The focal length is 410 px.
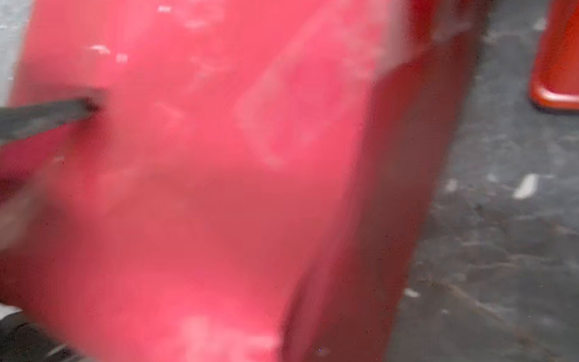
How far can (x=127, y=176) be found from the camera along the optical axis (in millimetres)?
95

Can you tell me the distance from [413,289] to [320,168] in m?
0.079

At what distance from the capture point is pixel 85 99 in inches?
4.48

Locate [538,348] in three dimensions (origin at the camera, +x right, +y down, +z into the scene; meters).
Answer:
(0.063, 0.042, 0.126)

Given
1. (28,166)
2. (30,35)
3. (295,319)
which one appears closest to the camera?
(295,319)

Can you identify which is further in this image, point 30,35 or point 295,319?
point 30,35

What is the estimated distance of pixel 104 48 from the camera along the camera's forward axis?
120mm

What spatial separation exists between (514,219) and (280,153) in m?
0.085

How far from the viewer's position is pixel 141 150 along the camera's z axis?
0.325 feet

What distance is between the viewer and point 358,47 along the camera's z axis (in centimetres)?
8.3

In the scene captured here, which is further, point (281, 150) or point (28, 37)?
point (28, 37)

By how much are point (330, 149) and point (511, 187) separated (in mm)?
83

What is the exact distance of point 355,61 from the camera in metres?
0.082

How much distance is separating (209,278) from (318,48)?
4.6cm

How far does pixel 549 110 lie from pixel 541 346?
0.200 feet

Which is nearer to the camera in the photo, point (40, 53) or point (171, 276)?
point (171, 276)

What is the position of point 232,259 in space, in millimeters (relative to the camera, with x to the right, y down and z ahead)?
(-10, 13, 70)

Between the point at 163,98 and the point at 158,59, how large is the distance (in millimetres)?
12

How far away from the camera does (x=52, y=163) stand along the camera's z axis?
0.114 meters

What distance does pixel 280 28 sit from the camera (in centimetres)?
9.2

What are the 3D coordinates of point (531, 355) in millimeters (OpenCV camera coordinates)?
(61, 44, 126)

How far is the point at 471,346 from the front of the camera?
13.1 centimetres

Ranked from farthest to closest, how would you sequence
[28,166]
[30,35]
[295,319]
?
[30,35]
[28,166]
[295,319]
